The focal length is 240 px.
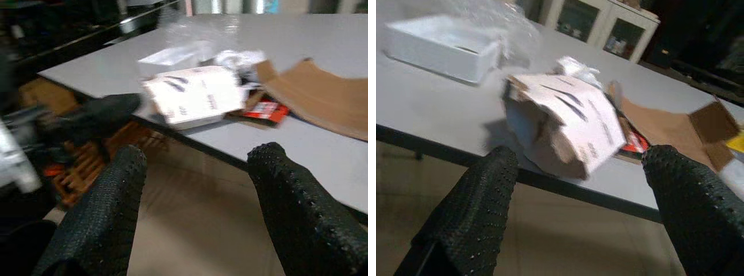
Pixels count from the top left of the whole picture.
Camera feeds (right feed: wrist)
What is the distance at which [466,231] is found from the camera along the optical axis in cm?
5.8

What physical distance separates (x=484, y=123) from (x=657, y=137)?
9.71 inches

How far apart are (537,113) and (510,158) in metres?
0.078

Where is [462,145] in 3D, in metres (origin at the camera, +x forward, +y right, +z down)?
(0.178, -0.076, 0.006)

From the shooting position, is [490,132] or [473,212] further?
[490,132]

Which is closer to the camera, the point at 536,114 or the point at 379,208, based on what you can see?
the point at 536,114

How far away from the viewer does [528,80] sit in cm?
19.2

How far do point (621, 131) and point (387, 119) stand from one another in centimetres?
21.1

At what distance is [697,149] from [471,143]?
1.058ft

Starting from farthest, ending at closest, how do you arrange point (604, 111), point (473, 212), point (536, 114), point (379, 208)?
point (379, 208), point (604, 111), point (536, 114), point (473, 212)

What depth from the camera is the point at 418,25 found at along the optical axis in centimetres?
28.0

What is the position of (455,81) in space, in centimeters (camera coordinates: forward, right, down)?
(25.3, -11.7, -6.1)

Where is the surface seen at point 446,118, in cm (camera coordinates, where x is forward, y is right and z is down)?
(19.8, -9.9, -1.6)

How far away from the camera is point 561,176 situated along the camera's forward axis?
0.185 metres

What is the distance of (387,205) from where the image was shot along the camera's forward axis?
801 millimetres

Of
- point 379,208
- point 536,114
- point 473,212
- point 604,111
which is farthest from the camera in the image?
point 379,208

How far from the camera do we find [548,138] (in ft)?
0.556

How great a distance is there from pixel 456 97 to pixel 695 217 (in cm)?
22.6

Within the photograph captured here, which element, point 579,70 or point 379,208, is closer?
point 579,70

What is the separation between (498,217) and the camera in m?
0.076

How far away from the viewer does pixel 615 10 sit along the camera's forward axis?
4.482ft

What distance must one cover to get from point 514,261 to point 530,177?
74.3cm

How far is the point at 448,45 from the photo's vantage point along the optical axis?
0.786ft
